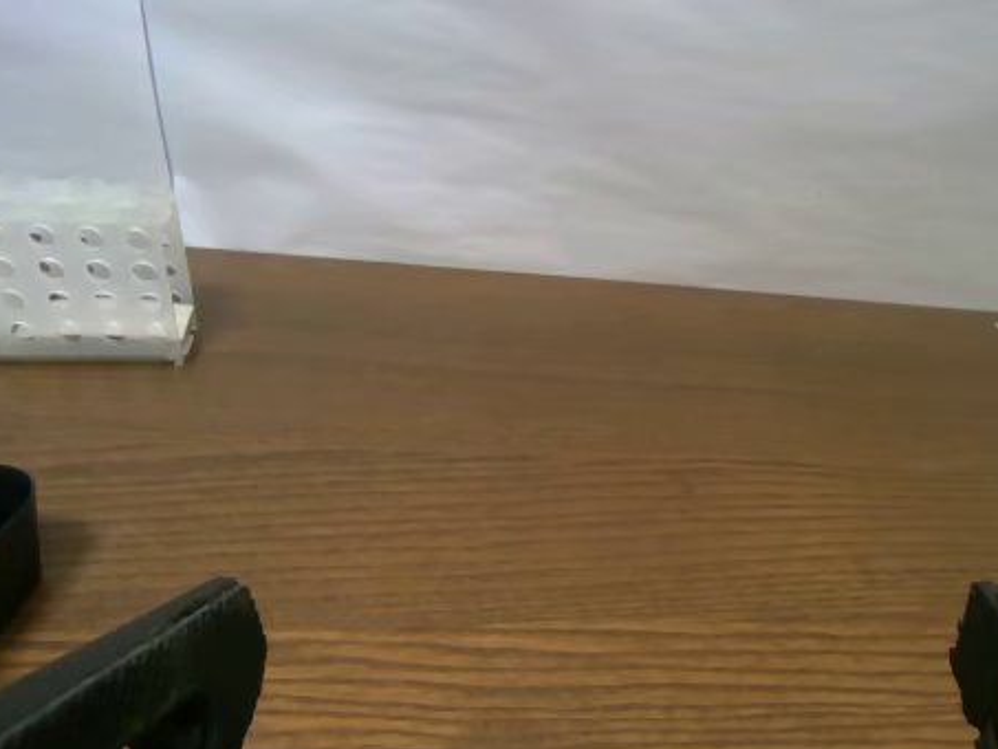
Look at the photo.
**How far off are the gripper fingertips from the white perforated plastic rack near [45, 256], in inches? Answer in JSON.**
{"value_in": 17.0}

